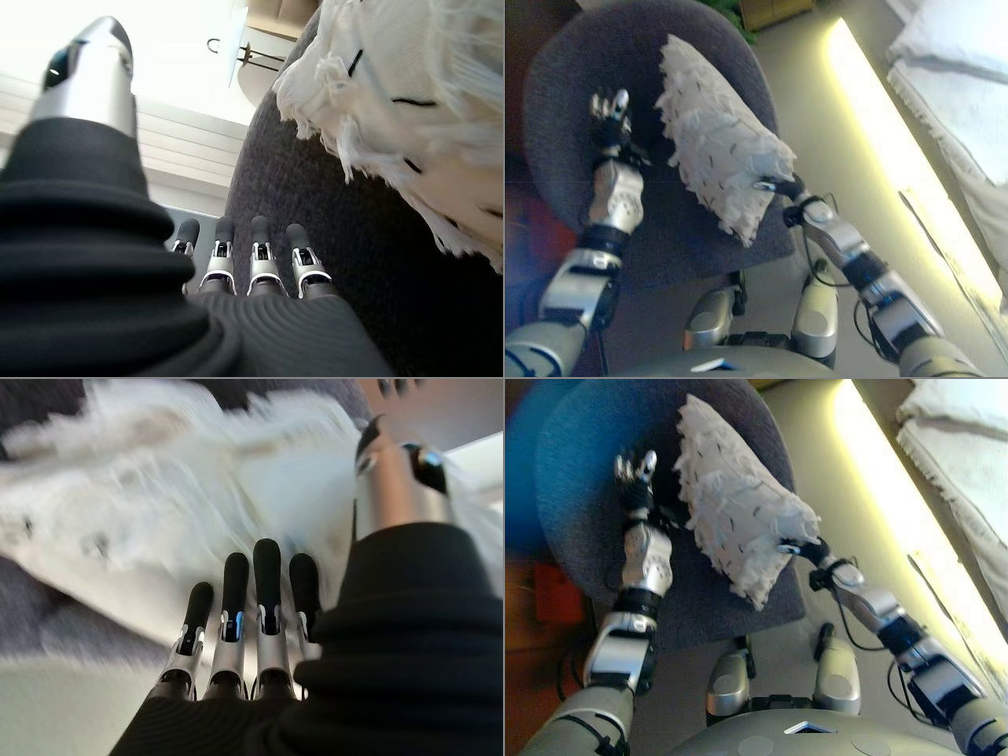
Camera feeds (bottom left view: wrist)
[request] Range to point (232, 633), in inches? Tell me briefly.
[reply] Seen from the camera, point (232, 633) lies at a depth of 4.6 in.
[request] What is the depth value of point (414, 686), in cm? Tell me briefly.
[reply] Point (414, 686) is at a depth of 4.0 cm.
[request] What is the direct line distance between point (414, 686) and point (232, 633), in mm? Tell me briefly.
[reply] The direct distance between point (414, 686) and point (232, 633) works out to 86 mm.
